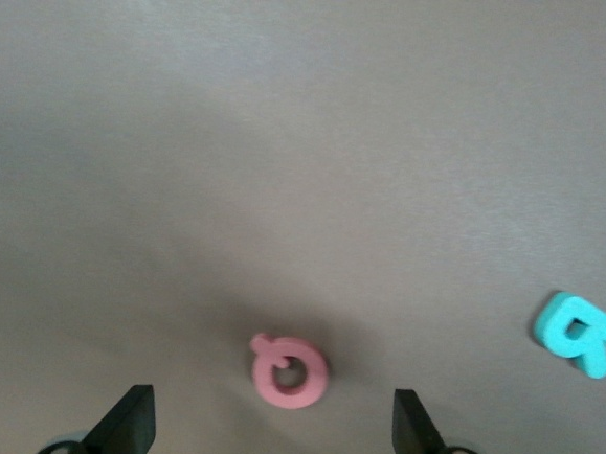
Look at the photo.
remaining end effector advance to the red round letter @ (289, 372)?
0.023 metres from the fingertips.

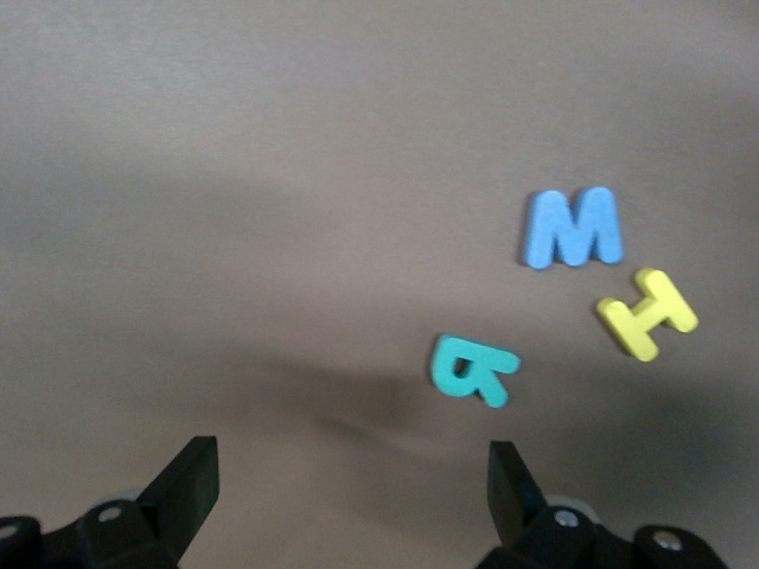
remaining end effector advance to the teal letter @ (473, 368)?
0.034 metres from the fingertips.

